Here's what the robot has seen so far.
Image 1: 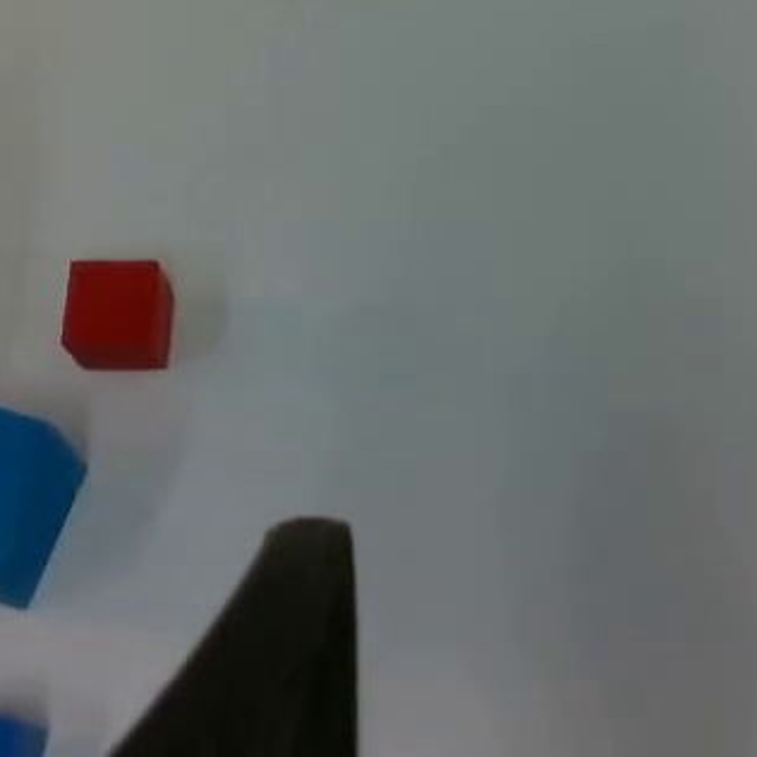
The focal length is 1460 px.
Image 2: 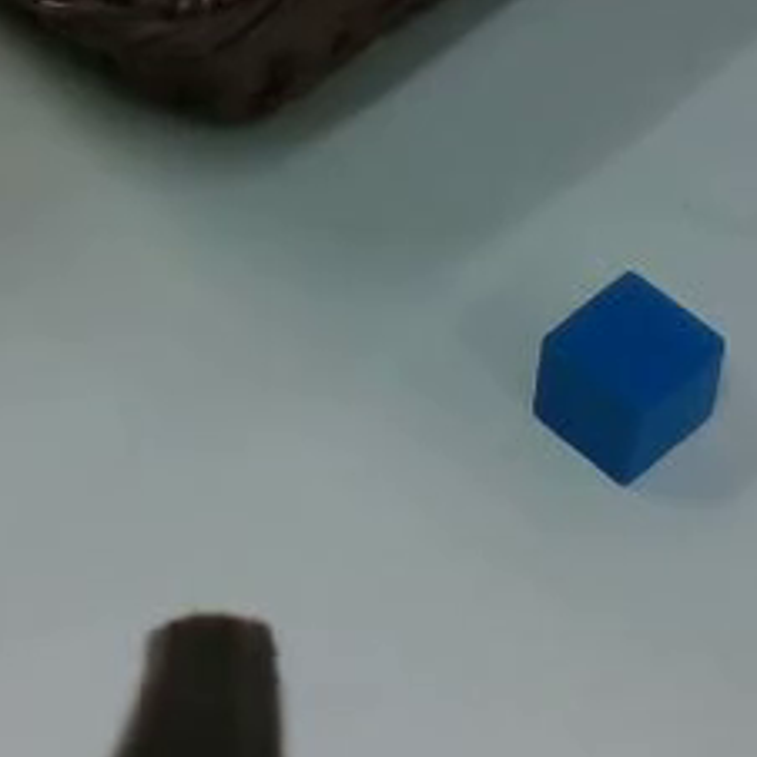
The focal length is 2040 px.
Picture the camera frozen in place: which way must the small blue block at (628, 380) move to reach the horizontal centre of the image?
Left
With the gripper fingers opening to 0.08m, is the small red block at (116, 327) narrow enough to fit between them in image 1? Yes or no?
Yes
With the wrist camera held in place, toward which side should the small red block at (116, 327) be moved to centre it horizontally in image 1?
Right
